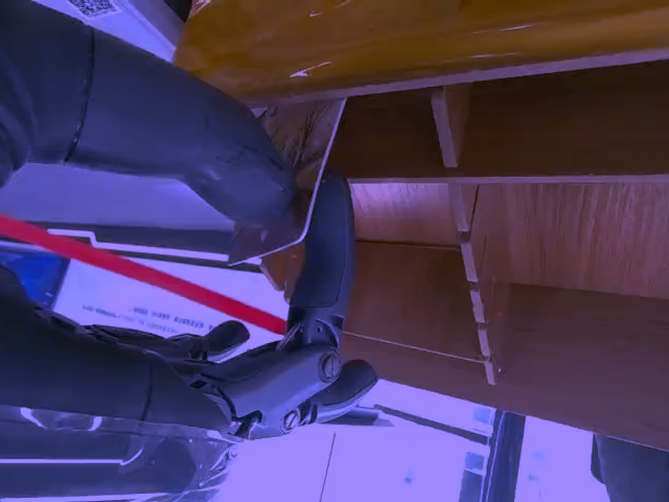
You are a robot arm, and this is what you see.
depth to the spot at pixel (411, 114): 13.4 centimeters.
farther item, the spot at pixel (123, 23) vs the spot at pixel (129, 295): The spot at pixel (129, 295).
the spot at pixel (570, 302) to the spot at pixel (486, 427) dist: 324.5 centimeters.
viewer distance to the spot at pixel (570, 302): 22.6 centimeters.
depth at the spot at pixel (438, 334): 23.1 centimeters.
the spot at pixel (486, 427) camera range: 311.7 centimeters.
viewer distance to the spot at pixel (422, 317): 23.9 centimeters.
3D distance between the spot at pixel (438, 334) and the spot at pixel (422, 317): 1.2 centimeters.
